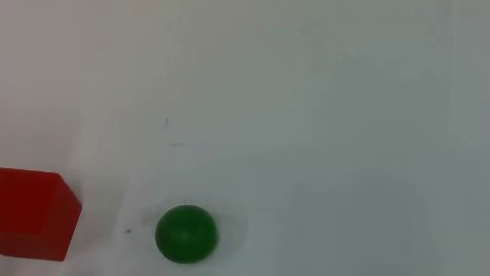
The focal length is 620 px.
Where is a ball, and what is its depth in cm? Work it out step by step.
Location: (186, 234)
Endpoints: (155, 234), (218, 234)
Span in the image = 218 − 155 = 63 px
True span ≈ 4.5 cm
Distance from the camera = focal length × true span / span in the image = 620 × 4.5 / 63 = 44.3 cm
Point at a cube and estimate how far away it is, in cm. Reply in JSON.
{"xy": [36, 214], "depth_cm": 43.7}
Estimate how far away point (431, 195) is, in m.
0.505
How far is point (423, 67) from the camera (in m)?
0.574
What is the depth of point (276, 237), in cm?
48.5
